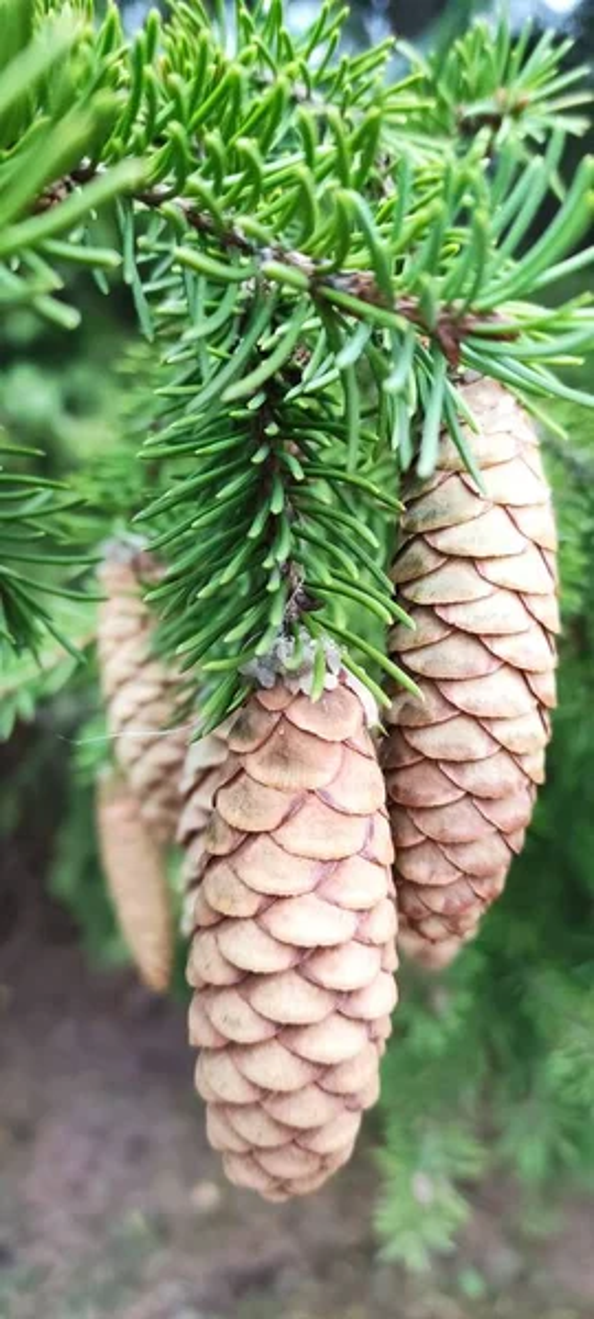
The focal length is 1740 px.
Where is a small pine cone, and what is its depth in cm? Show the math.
Location: (471, 675)
Endpoints: (441, 961), (498, 385)
Span in the image = √((498 - 441)² + (961 - 385)²) = 579 px
Real span ≈ 7.6 cm
Distance = focal length · real span / span in the image = 1740 · 7.6 / 579 = 22.8 cm
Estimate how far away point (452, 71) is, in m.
0.300
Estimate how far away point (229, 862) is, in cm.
22.6
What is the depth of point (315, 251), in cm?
19.3
